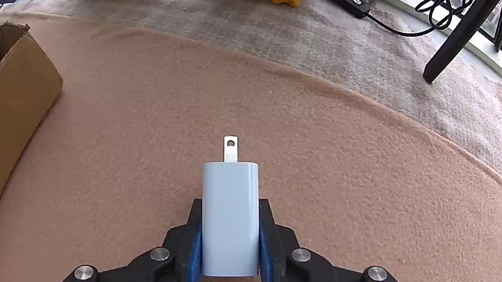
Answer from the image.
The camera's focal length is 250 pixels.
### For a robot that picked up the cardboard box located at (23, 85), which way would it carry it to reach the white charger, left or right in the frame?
right

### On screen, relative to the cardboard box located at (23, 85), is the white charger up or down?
down

